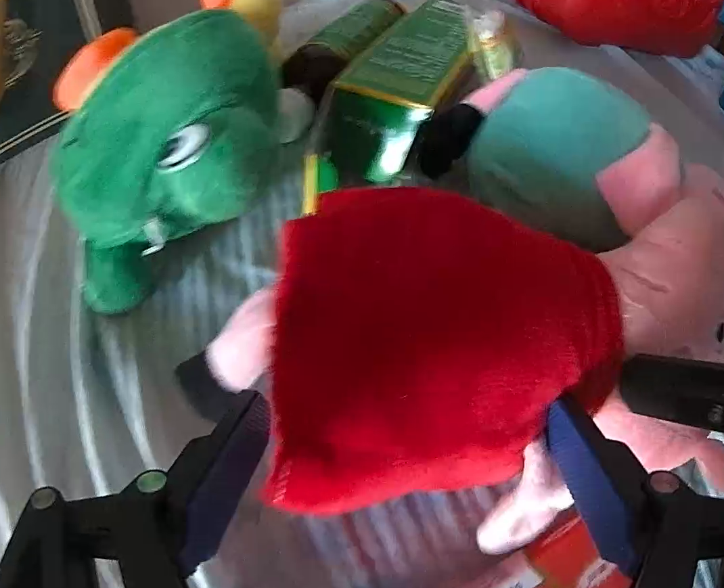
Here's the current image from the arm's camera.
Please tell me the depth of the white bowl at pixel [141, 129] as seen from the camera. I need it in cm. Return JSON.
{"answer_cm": null}
How far away from the viewer does the red pig at pixel [440, 344] sit, in cm? Return JSON.
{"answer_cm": 10.5}
